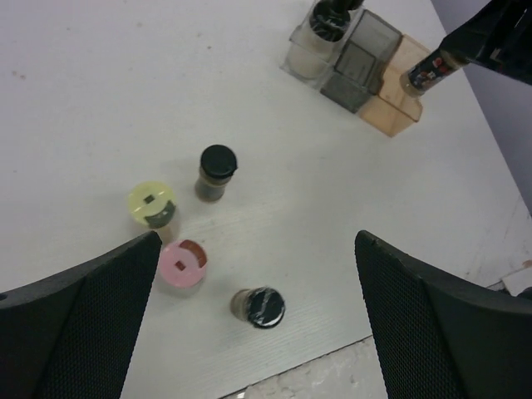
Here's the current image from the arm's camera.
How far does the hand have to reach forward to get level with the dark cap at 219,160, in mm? about 192 mm
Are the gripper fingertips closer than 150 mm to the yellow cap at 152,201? no
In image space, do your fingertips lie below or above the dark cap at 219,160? below
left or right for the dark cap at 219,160 left
